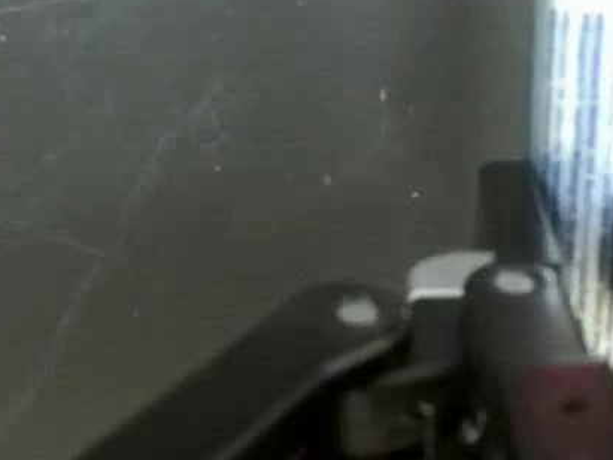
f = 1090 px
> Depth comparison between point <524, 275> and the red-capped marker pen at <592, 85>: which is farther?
the red-capped marker pen at <592, 85>
